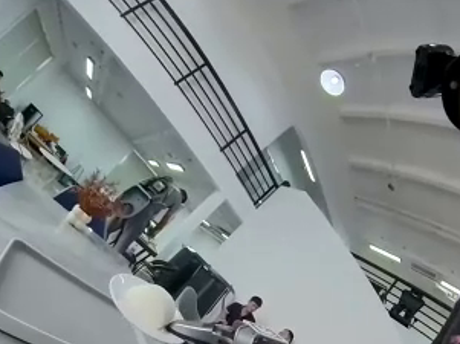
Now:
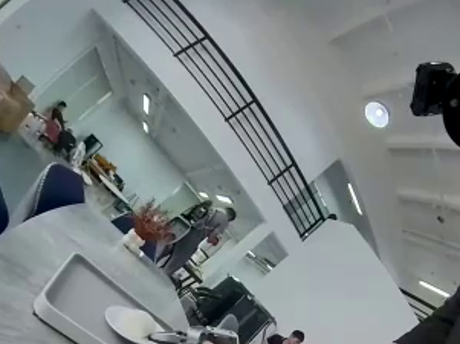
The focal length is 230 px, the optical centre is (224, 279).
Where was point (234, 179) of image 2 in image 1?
[185, 146]
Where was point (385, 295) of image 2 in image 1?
[339, 262]
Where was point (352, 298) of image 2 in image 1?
[306, 264]
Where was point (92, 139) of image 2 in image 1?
[31, 109]
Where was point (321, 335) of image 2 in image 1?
[278, 299]
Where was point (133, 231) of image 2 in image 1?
[78, 207]
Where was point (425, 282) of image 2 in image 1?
[375, 246]
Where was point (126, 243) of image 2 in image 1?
[71, 221]
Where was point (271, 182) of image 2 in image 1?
[223, 149]
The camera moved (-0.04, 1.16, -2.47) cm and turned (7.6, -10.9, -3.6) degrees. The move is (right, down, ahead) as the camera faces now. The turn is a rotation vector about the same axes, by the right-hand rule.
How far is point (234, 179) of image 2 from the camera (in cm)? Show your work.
Match in image 1: (185, 146)
Lens distortion: too large to triangulate
Depth by eye ≈ 438.1 cm
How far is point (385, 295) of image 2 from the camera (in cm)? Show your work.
Match in image 1: (339, 262)
Lens distortion: too large to triangulate
Depth by eye ≈ 286.9 cm
